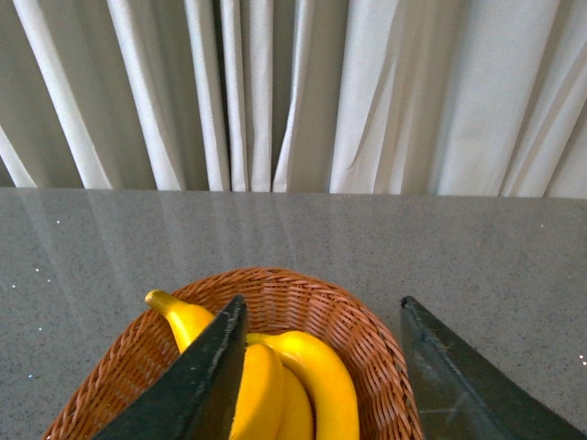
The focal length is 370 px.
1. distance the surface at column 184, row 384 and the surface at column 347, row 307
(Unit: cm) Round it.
Close to 28 cm.
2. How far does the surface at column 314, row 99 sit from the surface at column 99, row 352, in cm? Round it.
About 44 cm.
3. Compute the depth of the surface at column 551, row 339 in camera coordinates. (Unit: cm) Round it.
It's roughly 38 cm from the lens.
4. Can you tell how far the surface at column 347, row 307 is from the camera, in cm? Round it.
33 cm.
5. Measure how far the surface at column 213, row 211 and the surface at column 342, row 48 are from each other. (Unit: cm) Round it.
It's about 32 cm.
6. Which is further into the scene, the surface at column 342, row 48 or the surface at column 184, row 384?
The surface at column 342, row 48 is further away.
